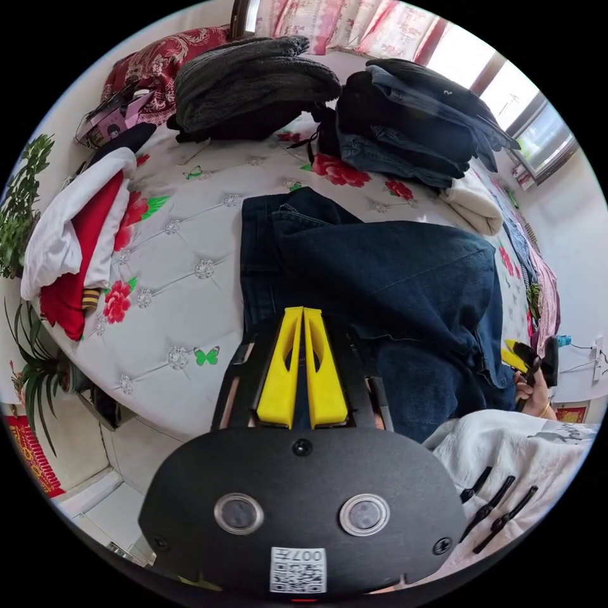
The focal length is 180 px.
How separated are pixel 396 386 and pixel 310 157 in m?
0.521

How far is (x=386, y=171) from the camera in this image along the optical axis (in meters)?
0.362

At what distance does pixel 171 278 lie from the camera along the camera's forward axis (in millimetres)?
245

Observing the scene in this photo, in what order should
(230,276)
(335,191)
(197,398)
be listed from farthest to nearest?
(335,191)
(230,276)
(197,398)

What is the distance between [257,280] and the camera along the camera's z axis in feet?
0.833

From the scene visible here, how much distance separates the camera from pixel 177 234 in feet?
0.857

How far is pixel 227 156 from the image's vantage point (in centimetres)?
32.1

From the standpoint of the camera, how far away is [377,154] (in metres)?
0.328

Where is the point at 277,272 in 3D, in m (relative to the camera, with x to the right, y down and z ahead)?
(-0.041, -0.054, 0.256)

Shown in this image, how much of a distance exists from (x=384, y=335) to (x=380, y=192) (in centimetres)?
35.1

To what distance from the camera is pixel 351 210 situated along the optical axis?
0.328 metres

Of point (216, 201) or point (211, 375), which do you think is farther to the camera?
point (216, 201)

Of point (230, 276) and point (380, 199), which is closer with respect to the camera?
point (230, 276)

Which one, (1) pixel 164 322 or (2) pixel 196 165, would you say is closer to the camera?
(1) pixel 164 322

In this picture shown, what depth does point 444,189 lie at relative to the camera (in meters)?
0.359

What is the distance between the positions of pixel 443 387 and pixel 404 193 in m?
0.465

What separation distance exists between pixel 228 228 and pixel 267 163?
209mm

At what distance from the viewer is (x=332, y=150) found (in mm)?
349

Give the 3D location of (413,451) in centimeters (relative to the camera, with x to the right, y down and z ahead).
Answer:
(3.6, 4.8, 4.2)

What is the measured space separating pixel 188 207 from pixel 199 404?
35.5 cm

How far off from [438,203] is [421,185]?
7.8 centimetres

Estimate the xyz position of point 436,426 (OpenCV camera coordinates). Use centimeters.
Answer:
(19.4, 17.5, 18.5)

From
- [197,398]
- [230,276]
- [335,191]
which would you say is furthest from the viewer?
[335,191]
